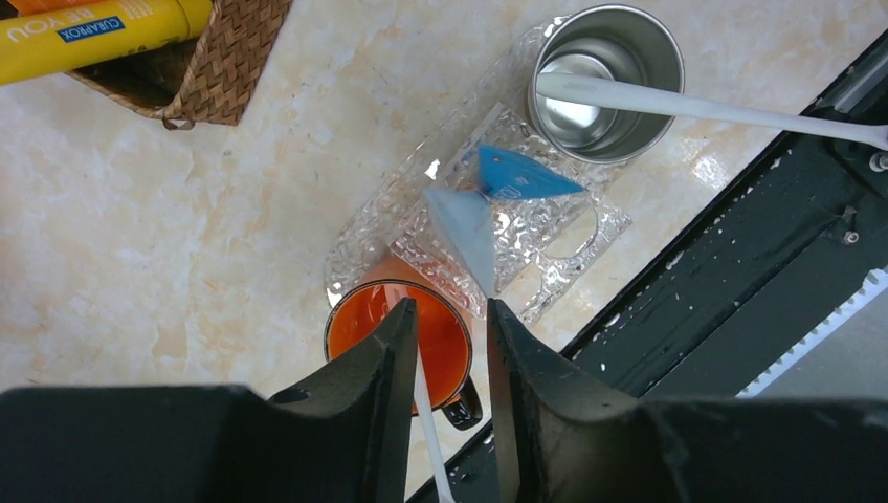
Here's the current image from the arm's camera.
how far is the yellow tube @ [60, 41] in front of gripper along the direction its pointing Approximately 15.6 cm.
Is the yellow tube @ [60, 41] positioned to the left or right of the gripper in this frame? It's left for the yellow tube @ [60, 41].
